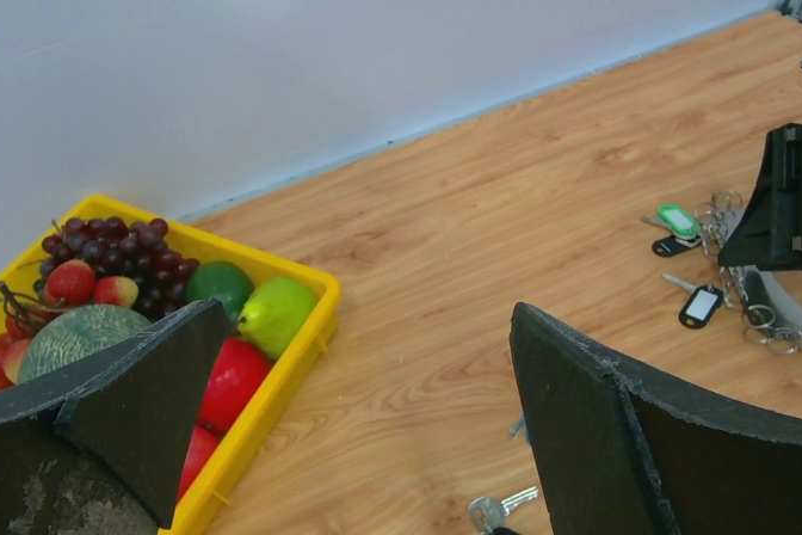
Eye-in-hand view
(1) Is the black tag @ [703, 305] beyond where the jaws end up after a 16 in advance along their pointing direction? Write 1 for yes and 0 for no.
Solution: 0
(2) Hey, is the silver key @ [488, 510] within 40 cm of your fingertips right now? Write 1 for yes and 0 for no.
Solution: 1
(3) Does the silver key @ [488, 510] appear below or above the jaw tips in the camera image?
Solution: Below
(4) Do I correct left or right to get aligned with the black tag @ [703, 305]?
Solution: Right
